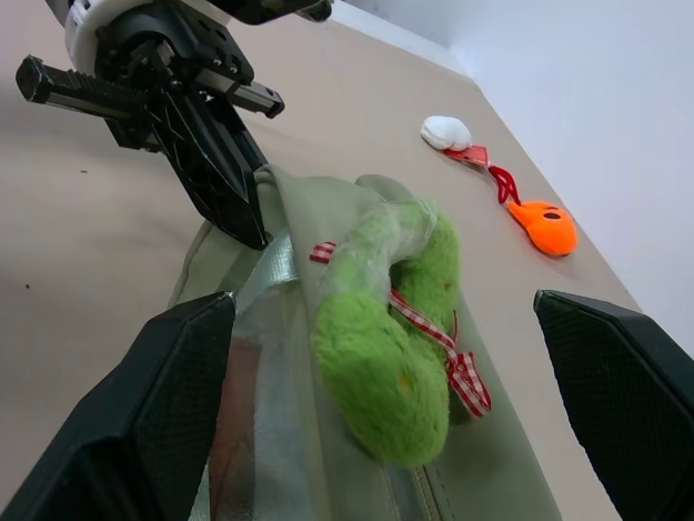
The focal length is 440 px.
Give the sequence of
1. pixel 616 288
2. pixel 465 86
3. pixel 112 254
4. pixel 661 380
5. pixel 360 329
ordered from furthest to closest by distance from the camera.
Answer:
pixel 465 86
pixel 616 288
pixel 112 254
pixel 360 329
pixel 661 380

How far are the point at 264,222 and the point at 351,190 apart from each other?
3.7 centimetres

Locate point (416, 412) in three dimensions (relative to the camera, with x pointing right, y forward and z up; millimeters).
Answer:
(14, 88, -30)

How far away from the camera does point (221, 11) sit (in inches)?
7.58

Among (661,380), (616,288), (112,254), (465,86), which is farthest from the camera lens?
(465,86)

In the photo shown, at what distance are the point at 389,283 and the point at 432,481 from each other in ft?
0.177

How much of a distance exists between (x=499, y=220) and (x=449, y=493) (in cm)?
48.2

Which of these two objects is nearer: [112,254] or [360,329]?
[360,329]

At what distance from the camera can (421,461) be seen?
0.302 feet

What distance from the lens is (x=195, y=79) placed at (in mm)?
172

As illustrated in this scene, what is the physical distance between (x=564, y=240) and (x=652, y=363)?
1.731ft

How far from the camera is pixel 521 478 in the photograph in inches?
4.50

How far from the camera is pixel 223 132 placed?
0.172 meters

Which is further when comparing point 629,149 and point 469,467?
point 629,149

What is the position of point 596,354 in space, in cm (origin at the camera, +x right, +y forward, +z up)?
(4.5, 7.9, -1.7)

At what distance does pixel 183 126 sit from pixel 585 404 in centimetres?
15.7

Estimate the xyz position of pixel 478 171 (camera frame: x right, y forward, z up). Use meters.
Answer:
(0.185, 0.618, 0.125)

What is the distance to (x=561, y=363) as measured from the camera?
0.093m

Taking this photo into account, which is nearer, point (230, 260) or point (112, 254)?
point (230, 260)

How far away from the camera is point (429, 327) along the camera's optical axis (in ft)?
0.399

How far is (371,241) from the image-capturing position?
3.82 inches

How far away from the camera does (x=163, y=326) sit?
0.246ft

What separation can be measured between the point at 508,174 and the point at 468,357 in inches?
20.26
